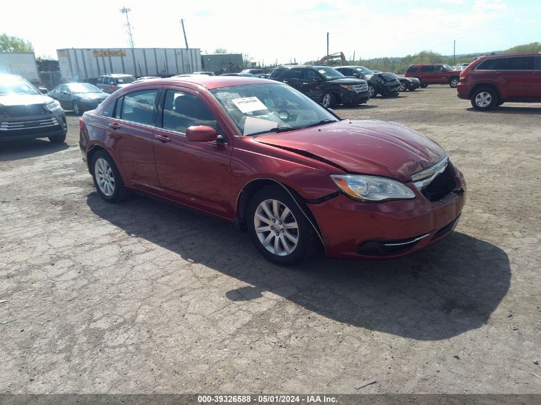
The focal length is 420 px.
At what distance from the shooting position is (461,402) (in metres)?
2.25

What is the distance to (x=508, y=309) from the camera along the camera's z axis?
304 centimetres

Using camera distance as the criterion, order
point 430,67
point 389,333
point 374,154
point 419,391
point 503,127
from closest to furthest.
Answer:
point 419,391 → point 389,333 → point 374,154 → point 503,127 → point 430,67

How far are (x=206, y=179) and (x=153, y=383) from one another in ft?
7.22

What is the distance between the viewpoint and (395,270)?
12.2 feet

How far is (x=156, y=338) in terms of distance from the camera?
293cm

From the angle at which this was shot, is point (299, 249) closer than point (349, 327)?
No

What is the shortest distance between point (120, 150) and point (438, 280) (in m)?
3.97

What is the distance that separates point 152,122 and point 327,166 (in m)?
2.44

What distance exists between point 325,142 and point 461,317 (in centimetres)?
177

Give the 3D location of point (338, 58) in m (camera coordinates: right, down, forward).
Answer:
(7.16, -15.20, 44.66)

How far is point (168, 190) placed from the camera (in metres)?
4.80

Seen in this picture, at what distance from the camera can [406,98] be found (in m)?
21.5

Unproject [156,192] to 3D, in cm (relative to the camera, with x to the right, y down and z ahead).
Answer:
(-135, -11, 502)

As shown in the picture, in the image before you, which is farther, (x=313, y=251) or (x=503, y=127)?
(x=503, y=127)

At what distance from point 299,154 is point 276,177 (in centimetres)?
28

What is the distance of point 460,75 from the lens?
14414 mm

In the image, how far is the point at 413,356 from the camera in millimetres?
2625

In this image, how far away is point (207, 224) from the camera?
502 centimetres

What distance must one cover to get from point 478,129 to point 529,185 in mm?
5161

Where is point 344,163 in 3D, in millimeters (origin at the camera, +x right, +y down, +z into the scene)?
(600, -315, 3416)

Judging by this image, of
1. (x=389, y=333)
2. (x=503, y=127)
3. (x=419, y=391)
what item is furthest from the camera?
(x=503, y=127)
